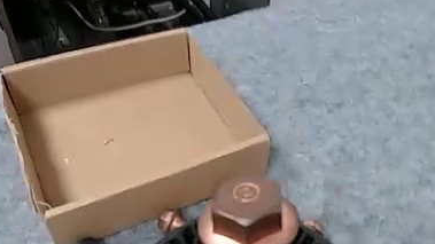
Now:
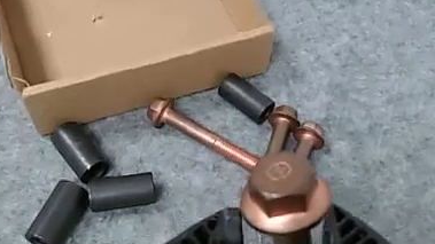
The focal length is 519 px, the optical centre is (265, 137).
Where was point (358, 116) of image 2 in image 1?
[354, 209]
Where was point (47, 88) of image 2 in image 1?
[67, 209]
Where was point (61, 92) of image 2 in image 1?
[79, 211]
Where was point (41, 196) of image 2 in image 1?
out of view
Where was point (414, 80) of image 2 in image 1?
[404, 171]
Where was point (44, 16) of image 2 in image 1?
[62, 144]
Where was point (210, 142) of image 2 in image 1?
out of view
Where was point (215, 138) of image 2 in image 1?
hidden
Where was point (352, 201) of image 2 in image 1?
out of view
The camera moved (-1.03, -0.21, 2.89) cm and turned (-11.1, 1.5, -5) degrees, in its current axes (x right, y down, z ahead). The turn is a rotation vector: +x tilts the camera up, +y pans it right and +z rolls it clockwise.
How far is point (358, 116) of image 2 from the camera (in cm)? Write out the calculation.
Same point in image 1: (354, 209)
Lens distortion: small
With the camera's turn undone = (354, 209) rotated by (11.1, -1.5, 5) degrees = (337, 115)
Disparity in x = 337 - 358 = -21 px
Pixels from centre = 337 - 265 = 72 px
Depth = (focal length * move right - pixels from centre * move ahead) / disparity = (519 * (-1.03) - 72 * 2.89) / (-21) = (-534.57 - 208.08) / (-21) = -742.65 / (-21) = 35.4 cm
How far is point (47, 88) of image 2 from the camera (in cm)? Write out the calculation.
Same point in image 1: (67, 209)
Lens distortion: small
With the camera's turn undone = (67, 209) rotated by (11.1, -1.5, 5) degrees = (51, 90)
Disparity in x = 51 - 47 = 4 px, too small to triangulate
Estimated depth: about 28.0 cm
